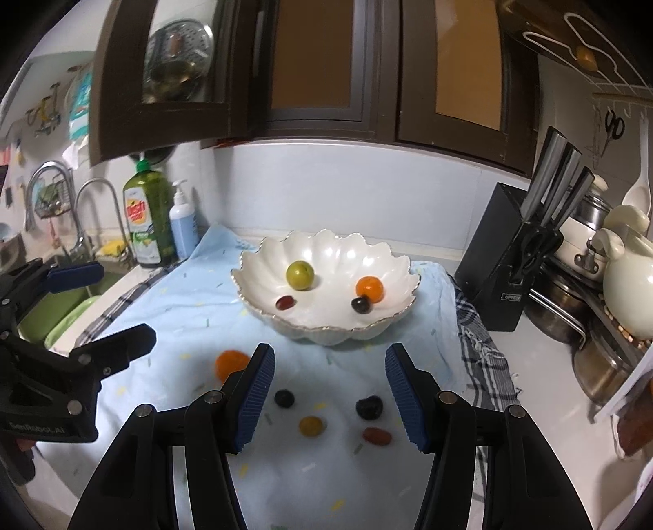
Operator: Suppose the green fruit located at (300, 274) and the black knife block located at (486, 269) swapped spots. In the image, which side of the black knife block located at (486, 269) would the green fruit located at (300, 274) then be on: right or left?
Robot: Right
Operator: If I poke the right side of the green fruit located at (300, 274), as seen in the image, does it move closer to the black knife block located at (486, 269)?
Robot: No
